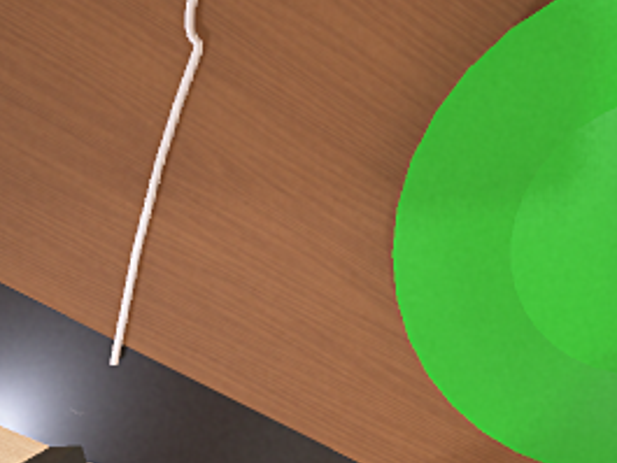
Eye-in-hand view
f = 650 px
estimated depth of the point at 483,226 - 251 mm.
the point at 84,287 depth (from camera) - 306 mm.
the point at 82,73 camera range - 268 mm.
greater camera distance (the point at 224,315, the point at 569,43) - The point at 224,315.
lens-to-point at 175,215 distance - 284 mm.
